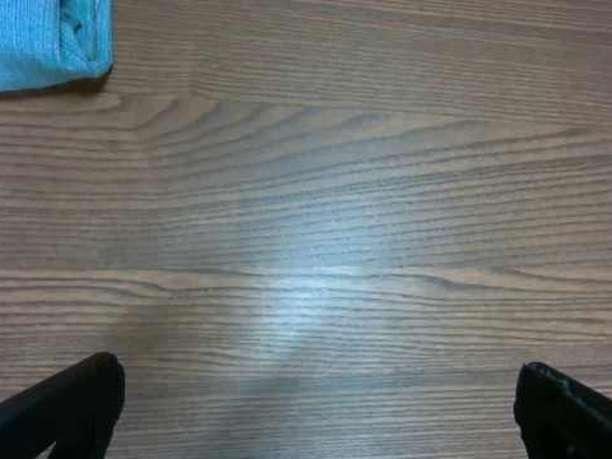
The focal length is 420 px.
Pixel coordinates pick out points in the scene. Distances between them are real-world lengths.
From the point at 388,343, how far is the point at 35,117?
28.1 cm

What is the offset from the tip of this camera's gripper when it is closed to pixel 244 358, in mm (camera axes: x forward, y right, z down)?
(173, -43, 49)

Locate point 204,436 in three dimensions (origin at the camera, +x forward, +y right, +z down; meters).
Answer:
(0.256, -0.062, 0.128)

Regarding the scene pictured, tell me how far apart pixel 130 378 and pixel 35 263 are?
9.3 centimetres

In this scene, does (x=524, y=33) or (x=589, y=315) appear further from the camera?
(x=524, y=33)

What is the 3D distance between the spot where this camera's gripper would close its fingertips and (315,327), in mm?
186

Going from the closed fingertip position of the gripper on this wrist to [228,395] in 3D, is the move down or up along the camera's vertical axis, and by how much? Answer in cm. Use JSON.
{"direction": "down", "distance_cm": 7.1}

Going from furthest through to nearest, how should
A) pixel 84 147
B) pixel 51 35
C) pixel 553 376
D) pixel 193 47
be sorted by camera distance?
pixel 193 47 → pixel 84 147 → pixel 51 35 → pixel 553 376

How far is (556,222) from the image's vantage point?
319 millimetres

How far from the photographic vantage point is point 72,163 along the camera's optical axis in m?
0.277

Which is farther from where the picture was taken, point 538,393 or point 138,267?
point 138,267

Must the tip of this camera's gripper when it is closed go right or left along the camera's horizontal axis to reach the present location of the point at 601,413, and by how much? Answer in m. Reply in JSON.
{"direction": "right", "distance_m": 0.046}

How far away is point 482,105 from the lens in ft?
1.083

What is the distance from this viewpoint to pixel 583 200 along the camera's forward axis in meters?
0.326

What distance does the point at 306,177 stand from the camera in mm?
298

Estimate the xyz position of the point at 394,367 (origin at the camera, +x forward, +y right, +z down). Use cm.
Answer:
(28.0, 6.1, 9.5)

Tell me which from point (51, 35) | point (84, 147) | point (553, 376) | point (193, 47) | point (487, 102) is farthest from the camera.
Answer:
point (487, 102)

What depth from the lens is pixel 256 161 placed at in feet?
0.968

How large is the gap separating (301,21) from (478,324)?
266 millimetres

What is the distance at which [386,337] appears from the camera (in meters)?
0.283

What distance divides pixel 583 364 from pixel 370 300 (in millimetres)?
171

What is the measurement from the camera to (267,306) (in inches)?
10.89

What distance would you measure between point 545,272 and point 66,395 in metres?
0.325

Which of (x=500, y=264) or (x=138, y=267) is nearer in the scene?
(x=138, y=267)

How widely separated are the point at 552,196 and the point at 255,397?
0.892 feet

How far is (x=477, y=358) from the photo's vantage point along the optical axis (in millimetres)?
289

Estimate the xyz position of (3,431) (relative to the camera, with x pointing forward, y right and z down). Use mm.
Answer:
(63, -45, 30)
